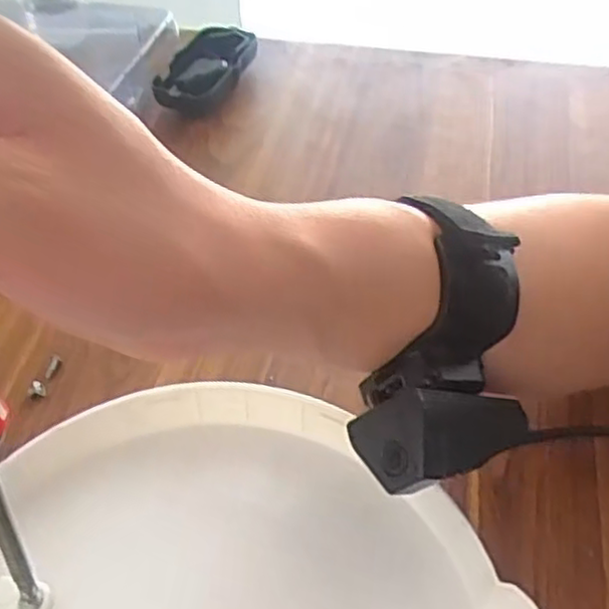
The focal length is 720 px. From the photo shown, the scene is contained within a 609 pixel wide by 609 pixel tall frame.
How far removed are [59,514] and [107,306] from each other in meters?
0.157

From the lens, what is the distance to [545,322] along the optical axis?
31.2 centimetres

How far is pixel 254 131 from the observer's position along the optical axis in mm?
541

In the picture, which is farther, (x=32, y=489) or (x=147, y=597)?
(x=32, y=489)

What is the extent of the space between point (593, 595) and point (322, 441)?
12.7 cm

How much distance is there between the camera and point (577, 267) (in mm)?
299

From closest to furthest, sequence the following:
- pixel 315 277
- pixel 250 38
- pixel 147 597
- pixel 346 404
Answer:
1. pixel 315 277
2. pixel 147 597
3. pixel 346 404
4. pixel 250 38

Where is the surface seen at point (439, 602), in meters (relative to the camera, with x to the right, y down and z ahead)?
(0.050, 0.110, 0.268)

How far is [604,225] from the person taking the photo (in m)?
0.299

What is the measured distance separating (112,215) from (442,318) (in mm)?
126

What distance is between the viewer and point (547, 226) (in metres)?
0.295

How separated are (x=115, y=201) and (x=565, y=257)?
202 millimetres

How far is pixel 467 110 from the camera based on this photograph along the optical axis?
1.833 ft

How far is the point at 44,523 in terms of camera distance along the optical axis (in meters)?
0.288

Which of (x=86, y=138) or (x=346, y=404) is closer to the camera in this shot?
(x=86, y=138)

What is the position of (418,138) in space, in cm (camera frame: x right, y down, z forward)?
(8.5, -12.4, 53.4)

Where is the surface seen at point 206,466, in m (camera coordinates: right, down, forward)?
(-0.042, 0.070, 0.309)

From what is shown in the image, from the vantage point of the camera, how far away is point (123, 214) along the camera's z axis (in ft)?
0.531

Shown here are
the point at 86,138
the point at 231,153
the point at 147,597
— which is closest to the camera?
the point at 86,138

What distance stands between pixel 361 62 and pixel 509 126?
0.524 ft

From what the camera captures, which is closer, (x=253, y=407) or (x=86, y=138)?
(x=86, y=138)

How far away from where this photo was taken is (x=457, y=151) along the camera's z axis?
0.518 meters

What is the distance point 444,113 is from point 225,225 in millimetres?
412
